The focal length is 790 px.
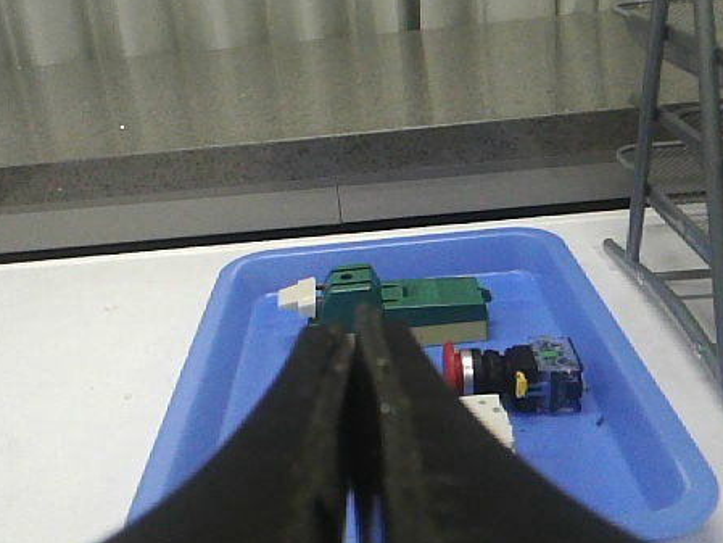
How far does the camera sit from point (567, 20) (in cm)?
114.4

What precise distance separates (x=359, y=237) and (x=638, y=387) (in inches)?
13.21

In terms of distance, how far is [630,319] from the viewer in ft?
1.808

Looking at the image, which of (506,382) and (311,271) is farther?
(311,271)

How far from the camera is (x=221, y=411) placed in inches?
19.16

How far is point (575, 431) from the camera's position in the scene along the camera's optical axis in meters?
0.442

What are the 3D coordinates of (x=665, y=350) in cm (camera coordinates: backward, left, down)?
(-51.2, -19.2, 4.9)

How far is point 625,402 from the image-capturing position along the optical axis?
0.427 meters

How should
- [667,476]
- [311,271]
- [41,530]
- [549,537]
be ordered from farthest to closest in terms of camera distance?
1. [311,271]
2. [41,530]
3. [667,476]
4. [549,537]

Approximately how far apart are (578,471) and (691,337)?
0.127 meters

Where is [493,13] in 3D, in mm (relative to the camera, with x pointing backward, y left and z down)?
(-1198, -205, -399)

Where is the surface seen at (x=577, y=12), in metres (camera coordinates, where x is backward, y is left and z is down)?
(-1.191, -0.333, -0.399)

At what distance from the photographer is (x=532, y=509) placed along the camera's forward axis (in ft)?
0.234

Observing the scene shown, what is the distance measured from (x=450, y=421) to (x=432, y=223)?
66.4cm

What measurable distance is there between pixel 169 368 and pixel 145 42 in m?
0.828

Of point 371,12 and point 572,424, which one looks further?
point 371,12

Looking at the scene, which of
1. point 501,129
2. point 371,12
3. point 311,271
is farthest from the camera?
point 371,12

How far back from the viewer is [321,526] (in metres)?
0.075

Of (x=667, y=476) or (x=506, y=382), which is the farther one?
(x=506, y=382)

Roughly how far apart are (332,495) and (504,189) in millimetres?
662

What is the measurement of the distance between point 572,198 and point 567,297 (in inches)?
8.62

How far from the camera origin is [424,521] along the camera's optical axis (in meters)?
0.070

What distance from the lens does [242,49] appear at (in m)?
1.192
